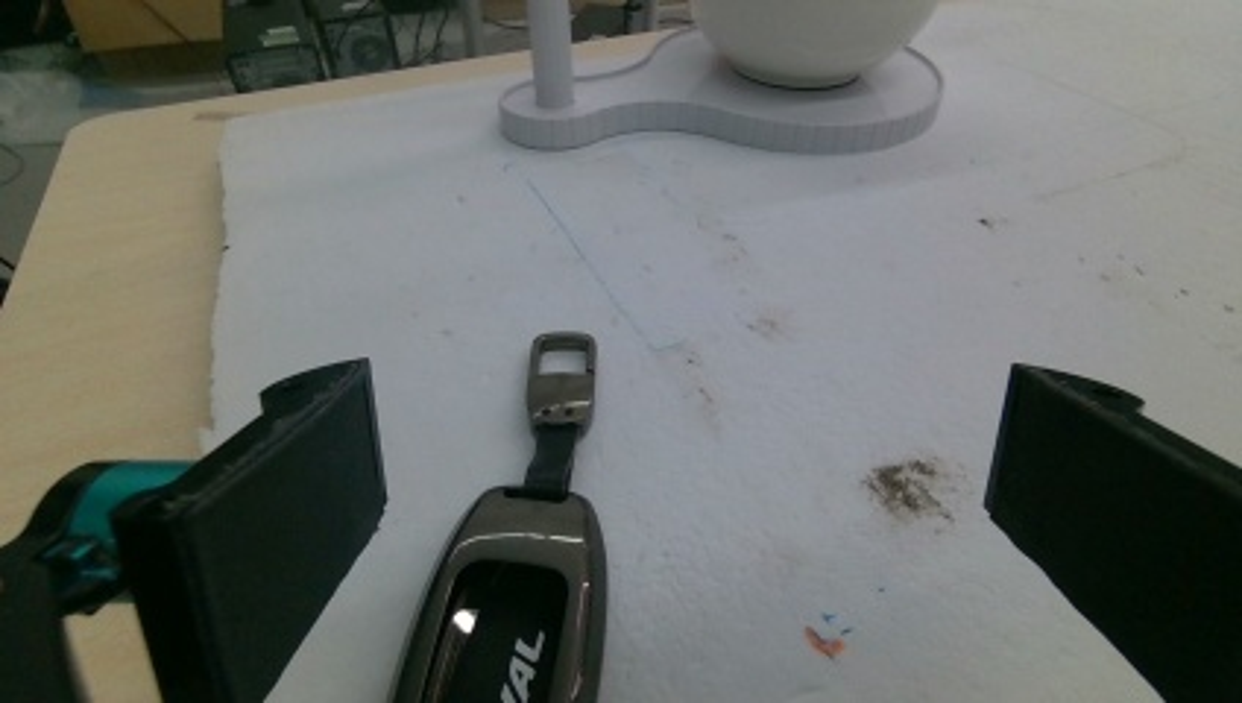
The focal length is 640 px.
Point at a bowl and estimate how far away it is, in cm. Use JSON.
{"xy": [792, 42], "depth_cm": 30.8}
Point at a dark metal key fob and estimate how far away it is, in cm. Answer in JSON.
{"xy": [505, 637], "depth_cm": 13.7}
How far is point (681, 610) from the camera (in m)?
0.153
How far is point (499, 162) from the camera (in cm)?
31.2
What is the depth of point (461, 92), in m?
0.372
